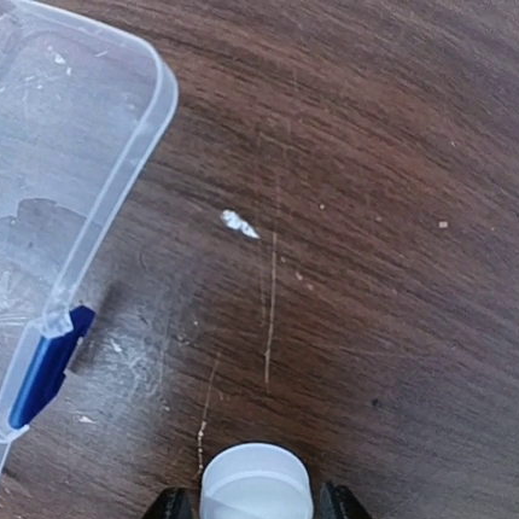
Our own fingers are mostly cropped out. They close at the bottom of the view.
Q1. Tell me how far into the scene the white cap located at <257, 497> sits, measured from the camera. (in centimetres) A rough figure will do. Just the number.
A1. 9

